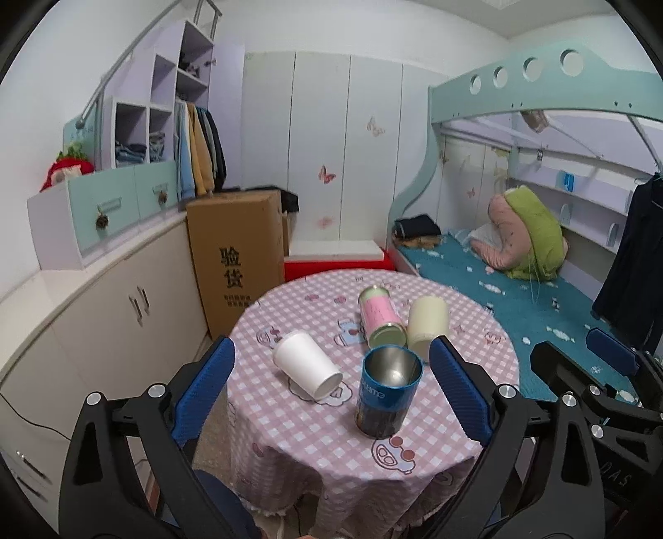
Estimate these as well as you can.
How far back from the lens is the pink can at pixel column 380, row 317 (cm)? -> 40.8 centimetres
In this picture, how far from the camera is the spot at column 429, row 427 (cm)? -> 27.4 centimetres
Is the white paper cup at pixel column 305, row 365 more remote from the camera than the round pink-checked table at pixel column 315, row 440? -> yes
For this image, determine the depth of the cardboard box at pixel column 236, row 253. [cm] -> 117.1 centimetres
